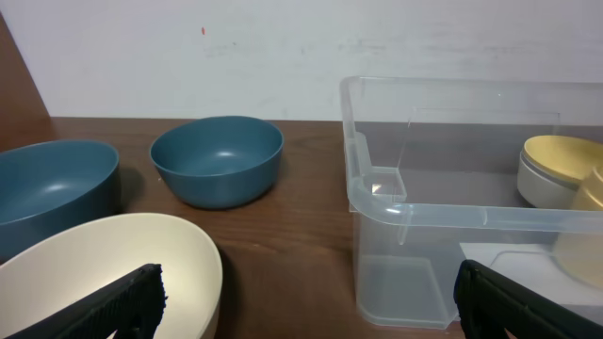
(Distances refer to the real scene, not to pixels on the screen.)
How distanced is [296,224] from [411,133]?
19.7cm

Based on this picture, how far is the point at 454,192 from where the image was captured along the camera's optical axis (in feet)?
1.307

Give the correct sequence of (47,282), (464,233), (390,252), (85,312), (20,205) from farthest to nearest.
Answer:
(20,205), (47,282), (390,252), (464,233), (85,312)

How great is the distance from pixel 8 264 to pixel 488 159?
523mm

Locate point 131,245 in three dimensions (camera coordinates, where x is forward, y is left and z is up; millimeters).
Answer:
(272, 154, -67)

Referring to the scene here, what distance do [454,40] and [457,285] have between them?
21.58 inches

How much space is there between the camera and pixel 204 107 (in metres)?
0.608

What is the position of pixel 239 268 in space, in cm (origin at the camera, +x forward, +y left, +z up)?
(29.9, 6.3, -9.7)

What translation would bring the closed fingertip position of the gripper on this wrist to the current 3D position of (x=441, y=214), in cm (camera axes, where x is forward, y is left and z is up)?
(7.5, -7.8, 0.9)

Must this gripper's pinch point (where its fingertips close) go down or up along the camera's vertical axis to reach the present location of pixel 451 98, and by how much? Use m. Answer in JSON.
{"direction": "up", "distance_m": 0.124}

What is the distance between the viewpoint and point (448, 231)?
17.0cm

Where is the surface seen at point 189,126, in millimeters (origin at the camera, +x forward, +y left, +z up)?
(442, 165, 63)

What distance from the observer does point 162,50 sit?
1.817ft

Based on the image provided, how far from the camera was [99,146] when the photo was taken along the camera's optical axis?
378 millimetres

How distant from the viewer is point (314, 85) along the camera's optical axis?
1.883 feet

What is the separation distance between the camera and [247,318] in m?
0.255

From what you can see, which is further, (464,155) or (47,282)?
(464,155)

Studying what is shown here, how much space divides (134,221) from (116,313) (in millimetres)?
225

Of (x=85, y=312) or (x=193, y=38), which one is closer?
(x=85, y=312)

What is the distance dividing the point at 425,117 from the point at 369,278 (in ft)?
0.844

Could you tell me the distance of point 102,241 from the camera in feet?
0.871

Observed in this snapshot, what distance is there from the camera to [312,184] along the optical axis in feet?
1.391

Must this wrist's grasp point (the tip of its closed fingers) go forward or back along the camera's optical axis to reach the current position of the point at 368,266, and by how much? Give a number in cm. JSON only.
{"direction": "forward", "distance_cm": 11.5}

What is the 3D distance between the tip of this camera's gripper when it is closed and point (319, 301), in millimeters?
193

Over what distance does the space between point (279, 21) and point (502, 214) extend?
0.472 metres

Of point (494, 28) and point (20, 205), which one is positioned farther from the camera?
point (494, 28)

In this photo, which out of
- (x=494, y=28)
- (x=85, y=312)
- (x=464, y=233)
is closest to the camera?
(x=85, y=312)
